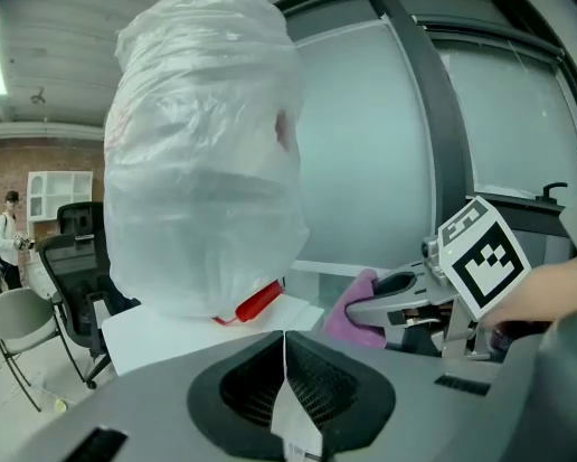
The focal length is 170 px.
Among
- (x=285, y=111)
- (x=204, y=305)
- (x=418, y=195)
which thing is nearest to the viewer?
(x=204, y=305)

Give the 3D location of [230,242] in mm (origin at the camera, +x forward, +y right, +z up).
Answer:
(148, -52, -10)

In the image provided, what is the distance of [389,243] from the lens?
0.570 metres

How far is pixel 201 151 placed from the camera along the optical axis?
0.411ft

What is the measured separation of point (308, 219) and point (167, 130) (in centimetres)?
64.6

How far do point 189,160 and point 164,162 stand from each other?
2.1 centimetres

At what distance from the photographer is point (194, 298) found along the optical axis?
0.143 meters

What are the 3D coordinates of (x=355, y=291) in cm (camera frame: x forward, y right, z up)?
(19.6, 8.4, -7.4)

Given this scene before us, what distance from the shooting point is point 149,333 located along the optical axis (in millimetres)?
155

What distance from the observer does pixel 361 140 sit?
1.973ft

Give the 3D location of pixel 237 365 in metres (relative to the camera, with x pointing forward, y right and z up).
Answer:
(0.058, -0.022, -0.058)

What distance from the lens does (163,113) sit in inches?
4.45

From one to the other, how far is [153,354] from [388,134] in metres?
0.837

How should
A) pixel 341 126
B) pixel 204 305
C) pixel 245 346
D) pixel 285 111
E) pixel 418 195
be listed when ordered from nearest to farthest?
pixel 245 346 → pixel 204 305 → pixel 285 111 → pixel 418 195 → pixel 341 126

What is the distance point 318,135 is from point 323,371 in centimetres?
79.7

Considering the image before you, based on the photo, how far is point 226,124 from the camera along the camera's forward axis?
0.133 metres

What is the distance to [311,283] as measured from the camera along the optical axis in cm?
91.9

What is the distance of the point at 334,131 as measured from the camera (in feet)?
2.141

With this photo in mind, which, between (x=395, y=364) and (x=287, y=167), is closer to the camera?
(x=395, y=364)

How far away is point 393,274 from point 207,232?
0.225 meters

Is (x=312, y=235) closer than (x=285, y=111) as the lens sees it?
No

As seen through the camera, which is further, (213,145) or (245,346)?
(213,145)

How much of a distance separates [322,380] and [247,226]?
133 mm
